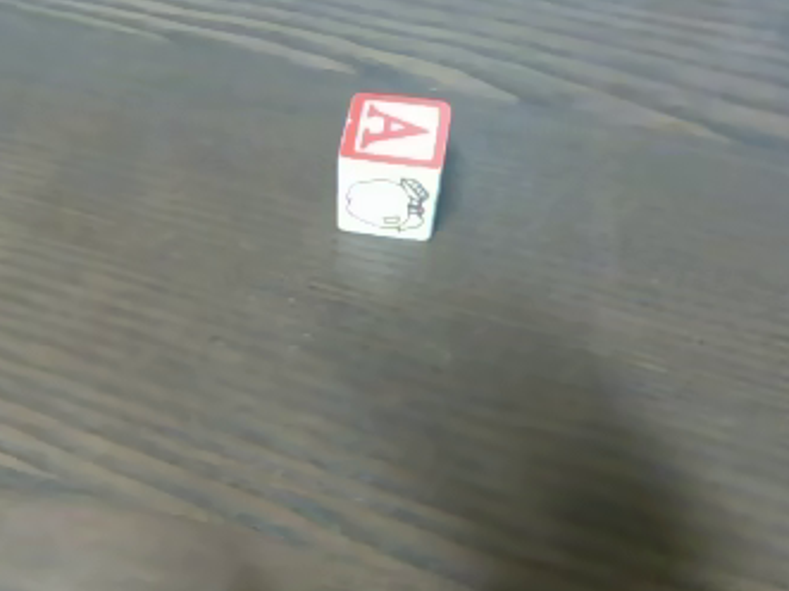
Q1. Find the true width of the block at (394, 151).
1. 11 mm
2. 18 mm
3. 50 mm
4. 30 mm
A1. 4

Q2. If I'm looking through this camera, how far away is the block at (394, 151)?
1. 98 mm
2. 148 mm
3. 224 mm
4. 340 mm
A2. 3

